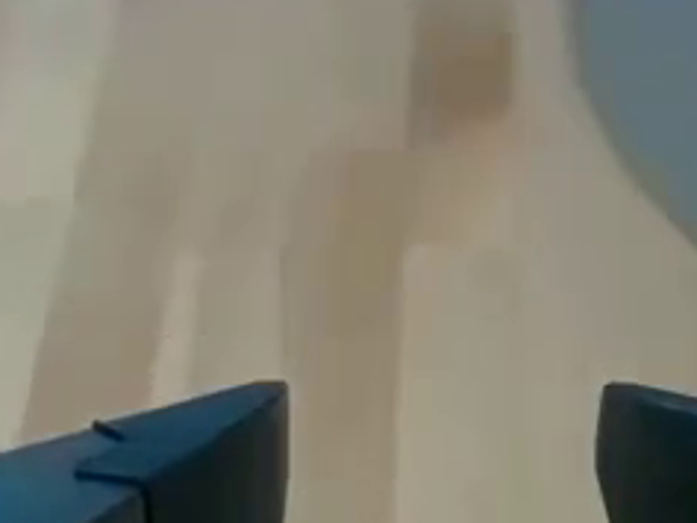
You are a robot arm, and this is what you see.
**Question:** Depth order question: does pixel (x=216, y=192) come after pixel (x=213, y=474) going away from the camera?
**Answer:** yes

**Question:** Pixel (x=627, y=307) — depth, in cm?
**Answer:** Depth: 37.5 centimetres.

**Question:** Along the viewing direction, how far away is pixel (x=92, y=163), in cm?
**Answer:** Approximately 43.0 centimetres.

**Question:** Estimate depth: pixel (x=310, y=342). I need it in cm.
**Answer:** About 37.7 centimetres.

**Question:** Give me the depth of pixel (x=74, y=342). I need it in cm.
**Answer:** It's roughly 38.4 centimetres from the lens.

**Question:** How far is pixel (x=157, y=298) from me, looking through this camera, in cm?
**Answer:** 39.2 centimetres.

